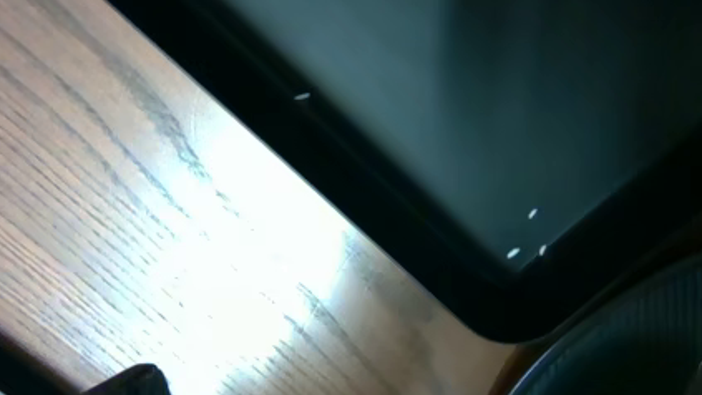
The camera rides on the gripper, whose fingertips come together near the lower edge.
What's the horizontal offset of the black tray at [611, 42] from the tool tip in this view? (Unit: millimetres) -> The left-right offset of the black tray at [611, 42] with respect to the end effector is 77 mm right.
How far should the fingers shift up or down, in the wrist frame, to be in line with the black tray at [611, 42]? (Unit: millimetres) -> In the gripper's frame, the black tray at [611, 42] sits relative to its pointing line, up or down, at 33 mm up.
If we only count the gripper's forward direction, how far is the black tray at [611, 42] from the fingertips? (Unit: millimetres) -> To be level with the black tray at [611, 42], the gripper must still advance 161 mm.
